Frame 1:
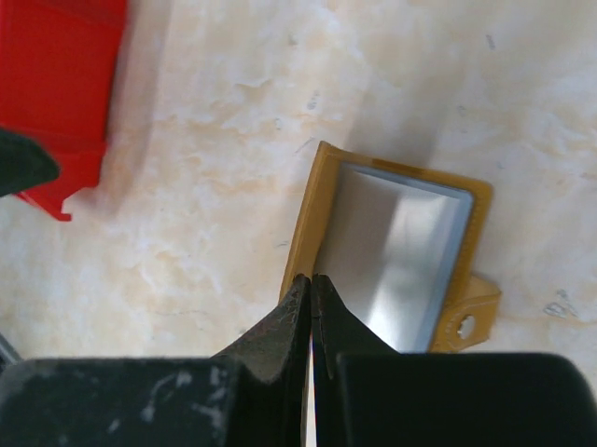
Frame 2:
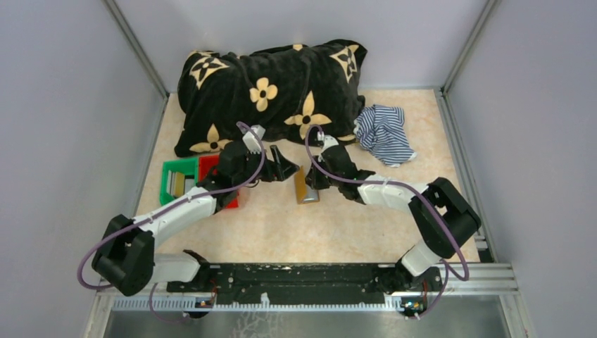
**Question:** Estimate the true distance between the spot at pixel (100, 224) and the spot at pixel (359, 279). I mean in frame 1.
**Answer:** 22.5 centimetres

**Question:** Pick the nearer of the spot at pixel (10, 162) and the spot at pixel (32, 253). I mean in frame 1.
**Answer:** The spot at pixel (10, 162)

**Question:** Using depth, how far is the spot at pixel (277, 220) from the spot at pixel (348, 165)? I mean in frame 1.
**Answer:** 5.7 centimetres

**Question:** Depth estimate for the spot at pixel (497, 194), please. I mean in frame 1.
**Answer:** 17.2 centimetres

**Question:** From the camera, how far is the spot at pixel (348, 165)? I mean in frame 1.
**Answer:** 20.0 centimetres

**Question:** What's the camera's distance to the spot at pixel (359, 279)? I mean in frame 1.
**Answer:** 19.7 centimetres

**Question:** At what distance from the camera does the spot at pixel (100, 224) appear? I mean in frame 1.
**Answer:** 32.4 centimetres

